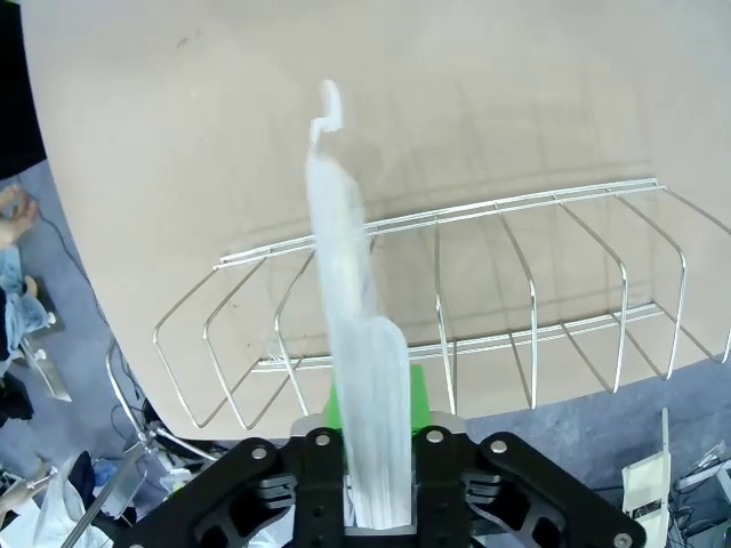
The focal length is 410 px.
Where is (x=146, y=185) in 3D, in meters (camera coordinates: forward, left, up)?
(0.270, 0.161, 0.065)

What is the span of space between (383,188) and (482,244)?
0.232 feet

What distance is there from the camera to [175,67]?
0.767 feet

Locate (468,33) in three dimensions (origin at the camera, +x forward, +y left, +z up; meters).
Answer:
(0.204, -0.058, 0.137)

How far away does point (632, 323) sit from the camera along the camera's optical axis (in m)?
0.252

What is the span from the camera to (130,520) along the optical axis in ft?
6.400

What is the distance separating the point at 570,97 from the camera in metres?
0.208

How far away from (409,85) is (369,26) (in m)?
0.043

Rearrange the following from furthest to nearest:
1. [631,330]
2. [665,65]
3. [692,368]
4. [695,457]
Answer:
[695,457] > [692,368] > [631,330] > [665,65]

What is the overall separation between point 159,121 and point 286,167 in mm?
102

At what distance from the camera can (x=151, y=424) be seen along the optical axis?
1.519 meters

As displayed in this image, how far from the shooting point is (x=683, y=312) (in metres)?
0.243

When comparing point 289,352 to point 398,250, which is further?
point 289,352

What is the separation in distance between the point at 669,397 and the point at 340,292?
1670 mm

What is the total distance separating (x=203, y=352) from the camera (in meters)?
0.320

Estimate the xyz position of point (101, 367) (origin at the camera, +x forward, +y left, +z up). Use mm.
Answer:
(1641, 1249, -436)

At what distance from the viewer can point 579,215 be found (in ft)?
0.763

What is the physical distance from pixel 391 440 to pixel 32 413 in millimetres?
3101

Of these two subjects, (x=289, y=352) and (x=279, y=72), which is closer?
(x=279, y=72)

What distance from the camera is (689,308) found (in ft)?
0.791

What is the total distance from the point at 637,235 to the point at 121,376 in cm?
196.3

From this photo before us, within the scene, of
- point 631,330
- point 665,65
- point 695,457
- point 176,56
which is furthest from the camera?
point 695,457

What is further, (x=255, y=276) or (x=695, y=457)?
(x=695, y=457)
